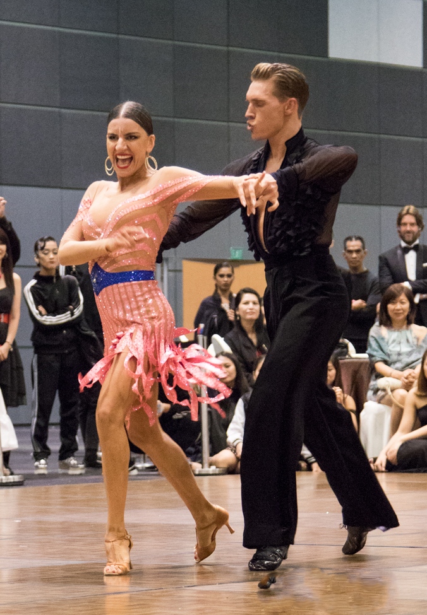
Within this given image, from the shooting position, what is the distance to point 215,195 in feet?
19.4

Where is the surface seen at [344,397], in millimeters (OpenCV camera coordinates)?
(1140, 780, 14014)

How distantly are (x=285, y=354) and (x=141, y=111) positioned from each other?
118cm

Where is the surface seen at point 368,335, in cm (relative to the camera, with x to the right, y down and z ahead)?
(152, 27, 1579)

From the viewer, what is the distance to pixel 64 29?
902 inches

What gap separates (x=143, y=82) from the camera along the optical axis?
2380 centimetres

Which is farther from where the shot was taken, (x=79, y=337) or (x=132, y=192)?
(x=79, y=337)

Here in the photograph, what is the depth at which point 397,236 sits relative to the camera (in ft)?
89.3

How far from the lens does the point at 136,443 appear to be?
6.18m

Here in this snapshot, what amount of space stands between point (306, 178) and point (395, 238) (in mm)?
21296

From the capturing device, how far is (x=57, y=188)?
2315 cm

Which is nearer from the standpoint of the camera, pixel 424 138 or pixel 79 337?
pixel 79 337

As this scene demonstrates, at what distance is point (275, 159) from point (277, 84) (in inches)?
11.8

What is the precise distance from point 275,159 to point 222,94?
18.8 m

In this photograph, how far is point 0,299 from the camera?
12.8 metres

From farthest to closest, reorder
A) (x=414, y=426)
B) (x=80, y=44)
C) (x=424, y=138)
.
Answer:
(x=424, y=138), (x=80, y=44), (x=414, y=426)

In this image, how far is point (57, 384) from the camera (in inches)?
540

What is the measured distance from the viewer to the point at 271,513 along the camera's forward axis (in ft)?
18.4

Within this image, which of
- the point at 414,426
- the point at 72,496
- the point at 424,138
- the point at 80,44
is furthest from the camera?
the point at 424,138

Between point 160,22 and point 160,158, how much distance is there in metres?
2.02

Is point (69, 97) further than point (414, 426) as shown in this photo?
Yes

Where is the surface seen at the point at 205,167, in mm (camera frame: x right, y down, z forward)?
(-122, -2159, 24798)

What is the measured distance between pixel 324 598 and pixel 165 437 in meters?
1.53
